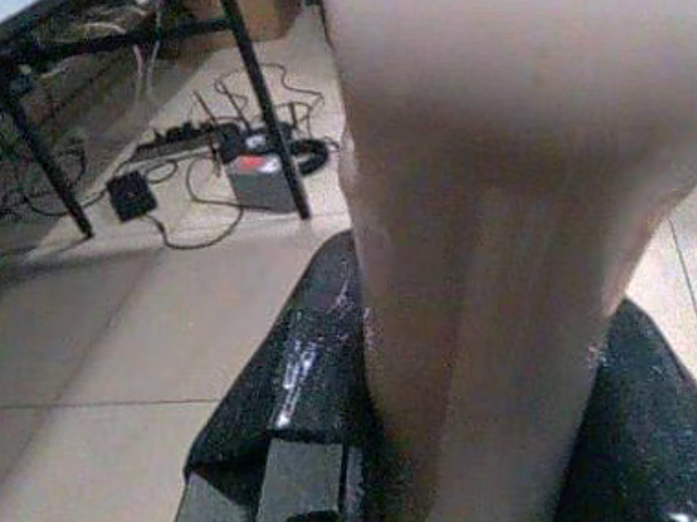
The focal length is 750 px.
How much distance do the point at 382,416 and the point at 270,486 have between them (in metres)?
0.012

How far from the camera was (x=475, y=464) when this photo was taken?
0.210 feet

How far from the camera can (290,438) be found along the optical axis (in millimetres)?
62

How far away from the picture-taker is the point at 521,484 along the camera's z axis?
0.216 feet

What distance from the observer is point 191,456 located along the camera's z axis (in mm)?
69

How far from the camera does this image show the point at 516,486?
0.216 feet

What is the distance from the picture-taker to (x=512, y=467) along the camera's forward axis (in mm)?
64

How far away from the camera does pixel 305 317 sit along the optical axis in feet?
0.227

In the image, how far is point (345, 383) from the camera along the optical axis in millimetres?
66

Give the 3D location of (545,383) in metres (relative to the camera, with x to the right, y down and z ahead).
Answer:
(0.015, 0.010, 0.058)

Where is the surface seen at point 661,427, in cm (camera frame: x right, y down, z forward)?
(2.8, 1.5, 6.6)

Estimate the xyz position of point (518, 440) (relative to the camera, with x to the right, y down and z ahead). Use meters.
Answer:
(0.014, 0.015, 0.062)

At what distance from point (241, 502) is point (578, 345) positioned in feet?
0.098

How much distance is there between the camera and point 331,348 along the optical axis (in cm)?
6.7
